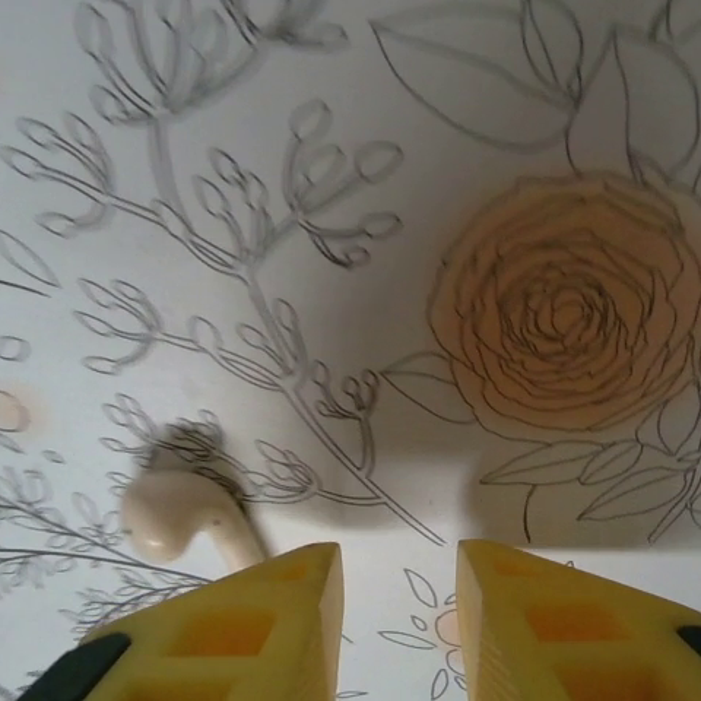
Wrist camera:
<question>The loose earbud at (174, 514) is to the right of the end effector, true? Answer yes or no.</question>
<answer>No</answer>
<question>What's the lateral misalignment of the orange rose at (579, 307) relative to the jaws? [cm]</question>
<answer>right 2.5</answer>
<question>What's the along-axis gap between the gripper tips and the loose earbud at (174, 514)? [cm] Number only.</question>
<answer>0.5</answer>
